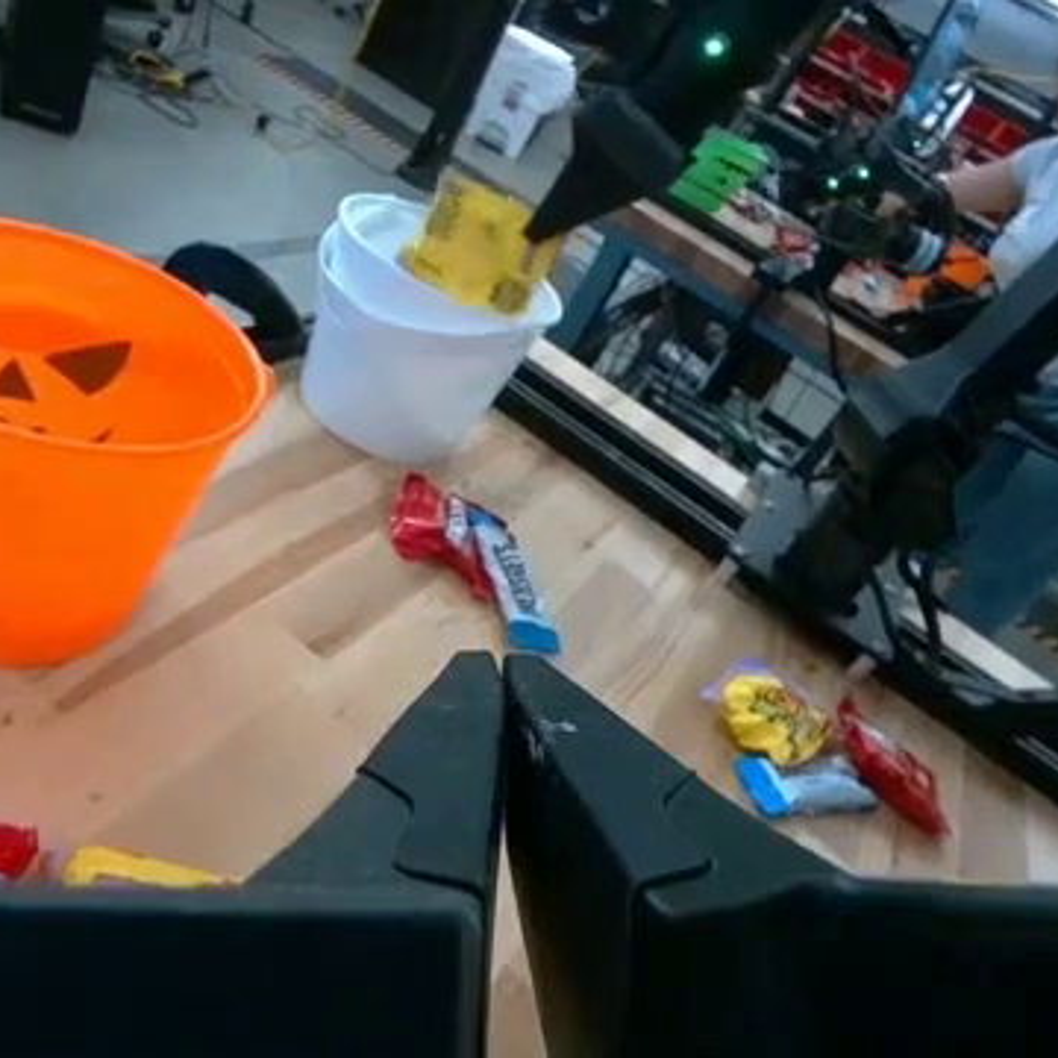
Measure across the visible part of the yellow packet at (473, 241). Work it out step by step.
True span ≈ 7.4 cm
Edges: (428, 217), (542, 279)
Span in pixels = sqrt((542 - 428)^2 + (279 - 217)^2) = 130 px
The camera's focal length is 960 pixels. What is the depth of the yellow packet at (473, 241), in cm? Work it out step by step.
Depth = focal length * true span / span in pixels = 960 * 7.4 / 130 = 54.6 cm
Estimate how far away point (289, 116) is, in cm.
429.1
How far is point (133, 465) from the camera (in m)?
0.29
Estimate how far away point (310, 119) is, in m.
4.38
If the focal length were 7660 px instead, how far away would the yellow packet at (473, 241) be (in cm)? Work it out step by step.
Depth = focal length * true span / span in pixels = 7660 * 7.4 / 130 = 436.0 cm
